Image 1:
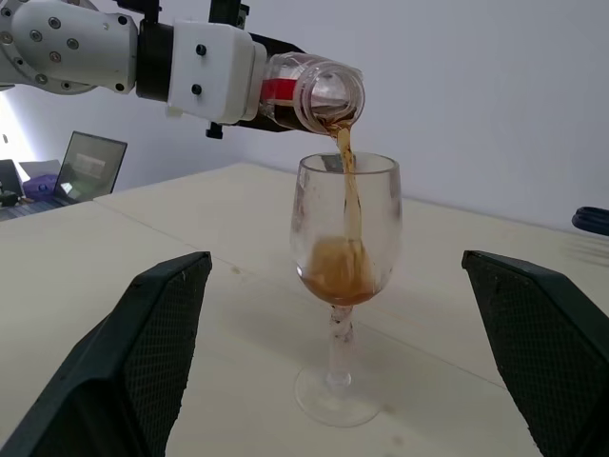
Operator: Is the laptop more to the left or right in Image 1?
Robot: left
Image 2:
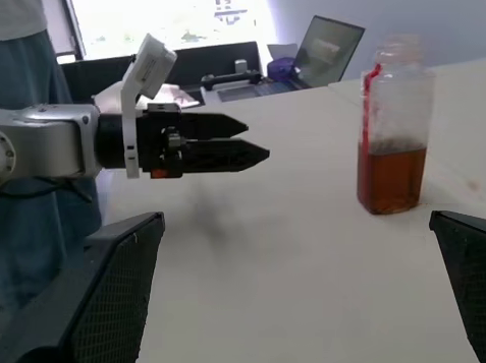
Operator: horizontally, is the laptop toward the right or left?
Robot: right
